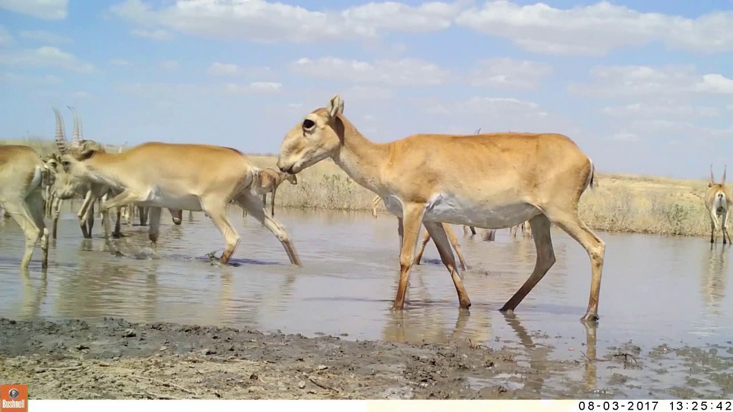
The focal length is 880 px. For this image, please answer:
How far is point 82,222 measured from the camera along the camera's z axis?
55.8 ft

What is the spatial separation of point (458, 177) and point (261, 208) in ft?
19.4

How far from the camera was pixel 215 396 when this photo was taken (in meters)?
6.08

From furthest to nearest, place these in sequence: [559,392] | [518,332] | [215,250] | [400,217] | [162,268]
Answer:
[215,250]
[162,268]
[400,217]
[518,332]
[559,392]

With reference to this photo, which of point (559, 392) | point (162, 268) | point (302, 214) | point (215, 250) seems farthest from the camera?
point (302, 214)

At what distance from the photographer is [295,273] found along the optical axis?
1347 centimetres

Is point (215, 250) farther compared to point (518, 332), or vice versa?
point (215, 250)

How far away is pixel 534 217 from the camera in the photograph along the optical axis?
35.6 feet

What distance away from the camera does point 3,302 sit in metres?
9.37

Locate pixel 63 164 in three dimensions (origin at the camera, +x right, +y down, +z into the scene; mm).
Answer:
(-5514, -755, 15945)

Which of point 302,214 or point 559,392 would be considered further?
point 302,214

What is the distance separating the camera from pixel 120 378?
623cm

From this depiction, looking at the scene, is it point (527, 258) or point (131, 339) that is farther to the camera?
point (527, 258)

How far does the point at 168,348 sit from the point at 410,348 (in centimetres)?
211

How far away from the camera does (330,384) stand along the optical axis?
6453 millimetres

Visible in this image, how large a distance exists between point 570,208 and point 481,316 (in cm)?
160

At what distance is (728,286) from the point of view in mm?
14211

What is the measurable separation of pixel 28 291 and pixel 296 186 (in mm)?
23688

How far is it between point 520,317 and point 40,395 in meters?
5.84

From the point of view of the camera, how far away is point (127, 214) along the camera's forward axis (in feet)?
73.5

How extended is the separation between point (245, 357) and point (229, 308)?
2.92 metres

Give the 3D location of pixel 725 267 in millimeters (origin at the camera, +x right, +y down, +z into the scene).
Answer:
(7230, 1241, 17672)

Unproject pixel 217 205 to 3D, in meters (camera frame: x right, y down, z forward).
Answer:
(-2.50, 0.00, 14.73)
